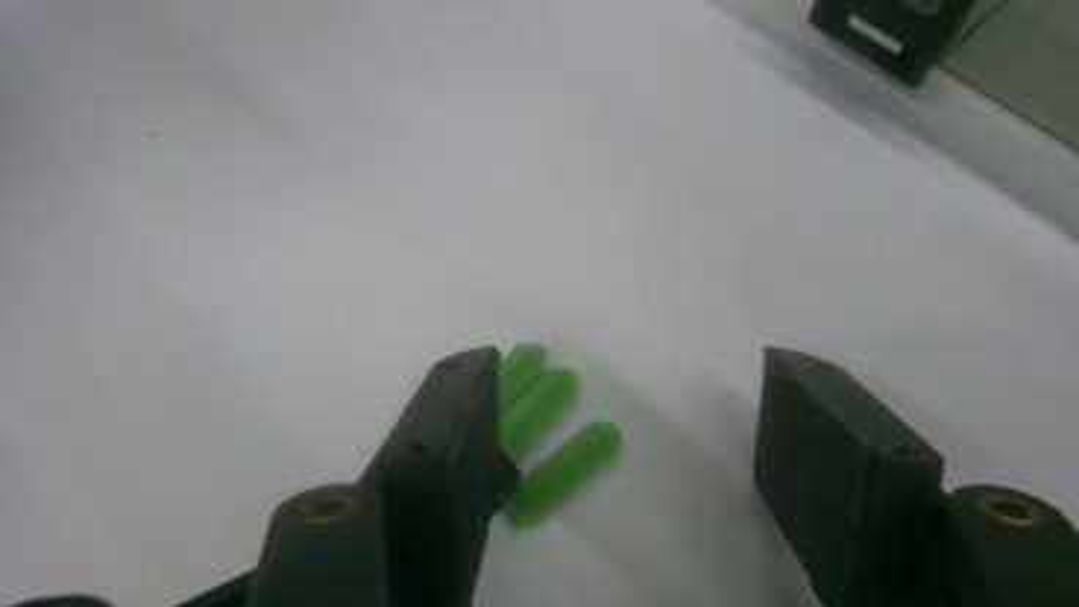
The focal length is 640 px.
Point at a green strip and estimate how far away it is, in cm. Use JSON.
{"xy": [590, 447], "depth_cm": 11.8}
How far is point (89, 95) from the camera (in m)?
0.16
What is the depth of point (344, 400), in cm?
12.7
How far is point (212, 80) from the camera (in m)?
0.16
